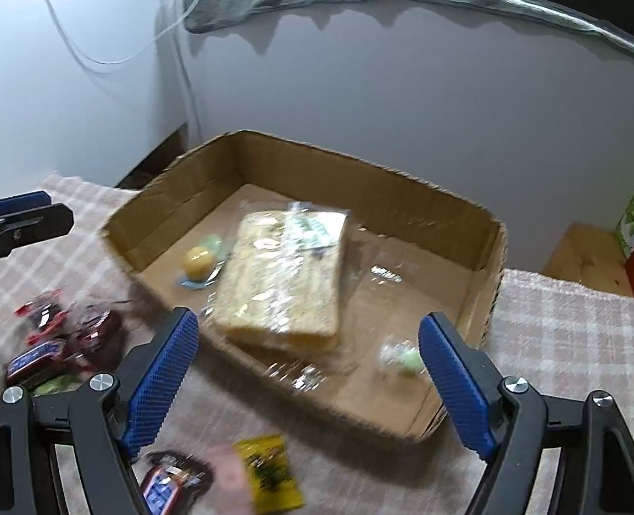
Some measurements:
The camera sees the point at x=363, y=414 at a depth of 18.9 centimetres.
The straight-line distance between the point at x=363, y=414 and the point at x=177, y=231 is 22.0 centimetres.
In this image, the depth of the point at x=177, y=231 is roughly 29.0 centimetres.
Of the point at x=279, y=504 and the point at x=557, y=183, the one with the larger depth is the point at x=557, y=183.
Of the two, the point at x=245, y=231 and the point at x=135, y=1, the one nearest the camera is the point at x=245, y=231.
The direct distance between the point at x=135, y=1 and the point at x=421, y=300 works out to 72.1 centimetres.
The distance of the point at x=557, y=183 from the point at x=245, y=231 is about 67.7 centimetres.
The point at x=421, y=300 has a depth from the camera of 24.1 centimetres.
